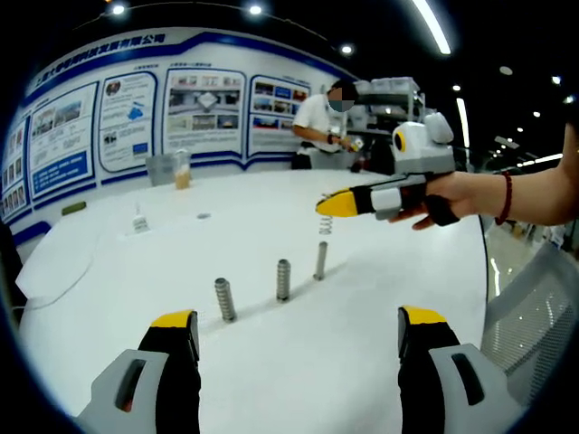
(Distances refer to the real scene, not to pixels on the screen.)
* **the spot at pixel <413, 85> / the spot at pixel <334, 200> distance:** 2583 millimetres
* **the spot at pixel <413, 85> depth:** 1574 millimetres
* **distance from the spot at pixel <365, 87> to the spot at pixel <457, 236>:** 2562 millimetres
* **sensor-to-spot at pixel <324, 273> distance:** 269 millimetres
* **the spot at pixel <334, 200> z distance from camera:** 211 millimetres
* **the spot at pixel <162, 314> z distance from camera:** 173 millimetres
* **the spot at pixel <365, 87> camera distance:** 2058 millimetres
